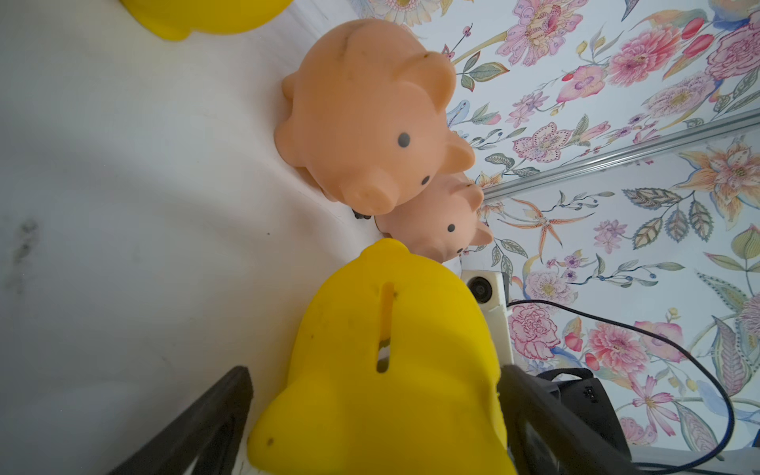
| the pink piggy bank seen at (365, 132) or the yellow piggy bank seen at (172, 18) closer to end-of-arm tool | the pink piggy bank |
